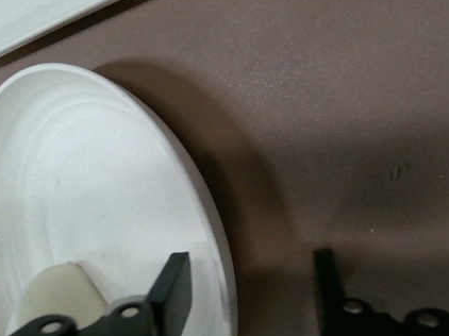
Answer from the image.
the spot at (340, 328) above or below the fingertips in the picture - below
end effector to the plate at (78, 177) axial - 0.056 m
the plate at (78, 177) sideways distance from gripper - left 0.094 m
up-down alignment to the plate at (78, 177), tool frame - up 0.025 m
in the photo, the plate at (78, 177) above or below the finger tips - above
